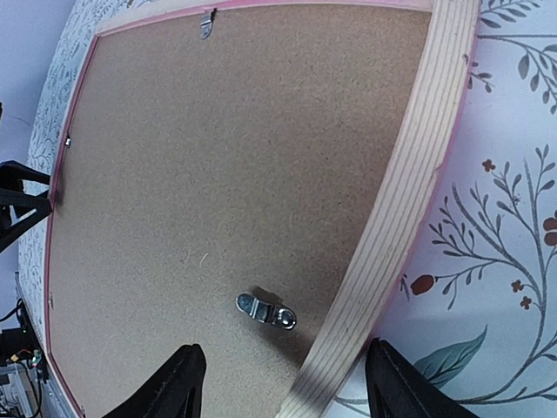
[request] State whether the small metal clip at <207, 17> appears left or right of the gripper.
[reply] left
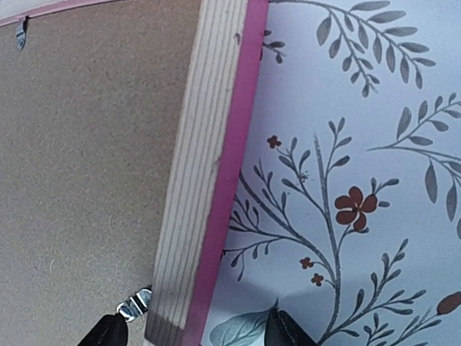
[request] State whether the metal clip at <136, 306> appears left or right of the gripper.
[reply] left
